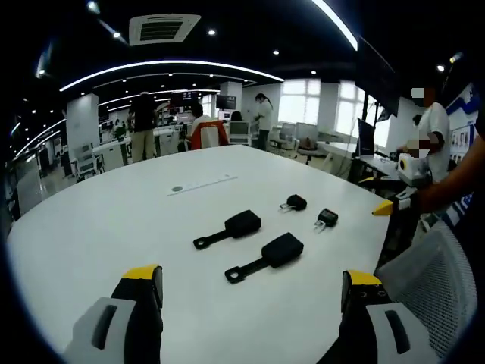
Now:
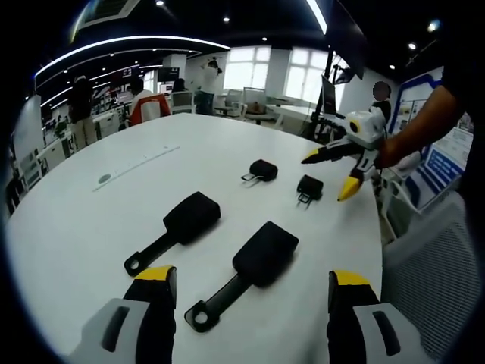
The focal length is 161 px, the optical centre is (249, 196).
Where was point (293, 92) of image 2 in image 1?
[344, 128]
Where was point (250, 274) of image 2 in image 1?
[269, 259]
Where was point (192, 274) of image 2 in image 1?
[236, 253]
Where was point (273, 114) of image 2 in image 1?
[323, 151]
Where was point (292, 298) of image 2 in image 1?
[292, 279]
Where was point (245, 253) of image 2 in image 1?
[269, 247]
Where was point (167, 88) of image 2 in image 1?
[224, 115]
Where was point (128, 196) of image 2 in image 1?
[198, 205]
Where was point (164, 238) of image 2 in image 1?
[223, 232]
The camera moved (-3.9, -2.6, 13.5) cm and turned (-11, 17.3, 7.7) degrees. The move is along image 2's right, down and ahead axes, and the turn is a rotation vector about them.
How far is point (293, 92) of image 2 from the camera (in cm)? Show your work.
Match in image 1: (344, 128)
Lens distortion: too large to triangulate
Depth ~ 385.3 cm
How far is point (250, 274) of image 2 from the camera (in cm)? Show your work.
Match in image 1: (269, 259)
Lens distortion: too large to triangulate
Depth ~ 15.5 cm
